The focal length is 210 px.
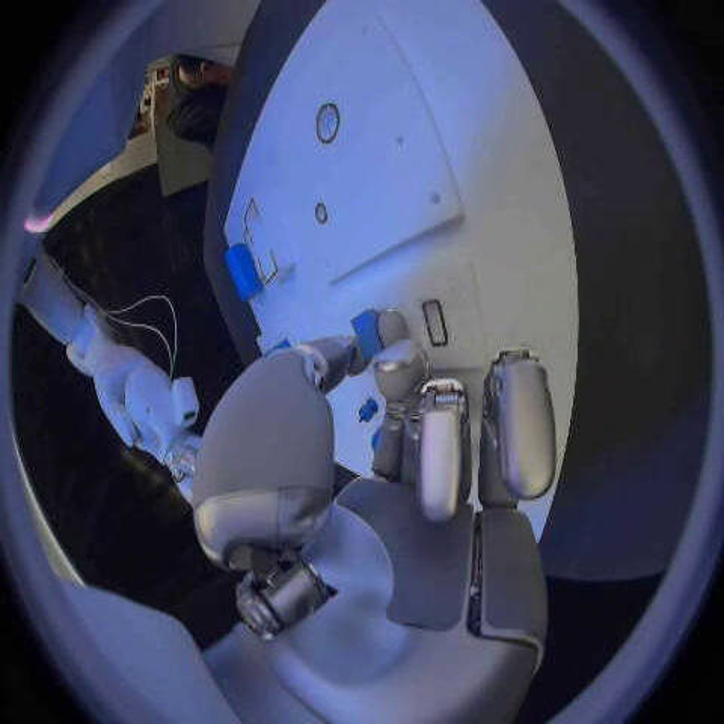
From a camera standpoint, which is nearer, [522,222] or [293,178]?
[522,222]

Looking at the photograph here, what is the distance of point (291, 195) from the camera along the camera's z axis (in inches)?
5.59

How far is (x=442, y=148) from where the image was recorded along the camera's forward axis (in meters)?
0.073

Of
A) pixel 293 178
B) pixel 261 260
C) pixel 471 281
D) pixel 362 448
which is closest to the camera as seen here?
pixel 471 281

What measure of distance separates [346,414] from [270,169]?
225mm

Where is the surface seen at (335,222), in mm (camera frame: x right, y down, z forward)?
(-21, -76, 127)

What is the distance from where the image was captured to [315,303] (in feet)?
0.603

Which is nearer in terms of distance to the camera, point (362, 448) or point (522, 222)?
point (522, 222)

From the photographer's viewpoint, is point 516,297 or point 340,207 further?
point 340,207

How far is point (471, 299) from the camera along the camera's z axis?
0.098 metres

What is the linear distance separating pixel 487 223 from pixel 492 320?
4.0cm

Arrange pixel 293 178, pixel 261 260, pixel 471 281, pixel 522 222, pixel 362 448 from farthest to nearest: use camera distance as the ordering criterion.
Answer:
pixel 362 448, pixel 261 260, pixel 293 178, pixel 471 281, pixel 522 222

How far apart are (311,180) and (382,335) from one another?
10.5cm

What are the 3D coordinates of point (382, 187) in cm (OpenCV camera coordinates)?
(0.9, -7.7, 9.8)

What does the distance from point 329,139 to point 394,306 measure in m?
0.100

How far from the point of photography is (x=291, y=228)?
0.160m

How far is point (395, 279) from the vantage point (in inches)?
4.81

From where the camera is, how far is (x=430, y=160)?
0.078 meters

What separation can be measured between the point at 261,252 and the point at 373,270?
0.127 m

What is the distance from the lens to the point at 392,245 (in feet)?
0.361

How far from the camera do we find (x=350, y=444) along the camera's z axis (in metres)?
0.281

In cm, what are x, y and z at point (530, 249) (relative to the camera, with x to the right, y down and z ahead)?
(7.5, -4.1, 7.1)

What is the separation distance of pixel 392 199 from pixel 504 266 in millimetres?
64
